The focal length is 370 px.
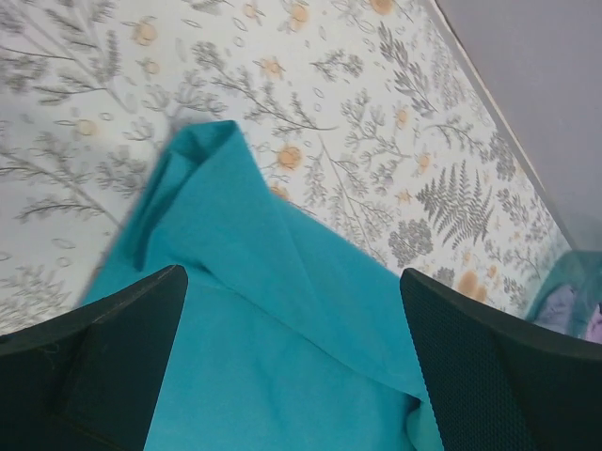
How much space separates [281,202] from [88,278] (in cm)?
14.3

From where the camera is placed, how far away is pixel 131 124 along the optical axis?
0.226 m

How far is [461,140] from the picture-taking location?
41.0cm

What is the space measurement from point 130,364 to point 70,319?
22mm

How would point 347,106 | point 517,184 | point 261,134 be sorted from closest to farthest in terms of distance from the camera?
point 261,134 → point 347,106 → point 517,184

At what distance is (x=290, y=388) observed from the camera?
33.6 centimetres

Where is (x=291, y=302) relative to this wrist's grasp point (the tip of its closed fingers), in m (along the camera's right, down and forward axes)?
(-0.001, 0.041, 0.150)

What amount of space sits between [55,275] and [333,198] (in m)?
0.214

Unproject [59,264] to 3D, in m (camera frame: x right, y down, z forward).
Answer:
(-0.140, 0.021, 0.219)

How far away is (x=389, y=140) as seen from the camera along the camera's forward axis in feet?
1.146

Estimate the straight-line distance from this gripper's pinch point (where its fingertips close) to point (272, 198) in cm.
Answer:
12.1

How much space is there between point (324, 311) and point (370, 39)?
239 millimetres

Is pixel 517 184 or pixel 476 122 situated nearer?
pixel 476 122

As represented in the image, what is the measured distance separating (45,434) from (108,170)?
0.184m

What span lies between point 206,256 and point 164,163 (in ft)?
0.222

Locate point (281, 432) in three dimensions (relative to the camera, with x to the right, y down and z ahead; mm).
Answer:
(-11, 190, 342)

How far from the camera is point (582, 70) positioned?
0.359m

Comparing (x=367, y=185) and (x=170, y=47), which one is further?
(x=367, y=185)

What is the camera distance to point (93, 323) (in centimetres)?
8.5

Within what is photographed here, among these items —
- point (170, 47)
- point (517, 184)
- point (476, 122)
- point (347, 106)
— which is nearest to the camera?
point (170, 47)

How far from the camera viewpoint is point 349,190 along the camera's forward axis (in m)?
0.334

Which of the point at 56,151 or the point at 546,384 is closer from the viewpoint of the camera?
the point at 546,384

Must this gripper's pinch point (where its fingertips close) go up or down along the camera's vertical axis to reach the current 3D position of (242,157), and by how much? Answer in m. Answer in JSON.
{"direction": "up", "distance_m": 0.066}

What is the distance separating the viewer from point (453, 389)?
98mm

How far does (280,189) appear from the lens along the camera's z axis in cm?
29.4

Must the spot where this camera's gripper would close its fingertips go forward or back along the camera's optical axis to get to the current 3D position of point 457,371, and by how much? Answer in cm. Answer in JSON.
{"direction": "back", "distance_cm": 5.4}

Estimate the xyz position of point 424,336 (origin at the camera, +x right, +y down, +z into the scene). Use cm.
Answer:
(4.3, 3.5, 12.0)
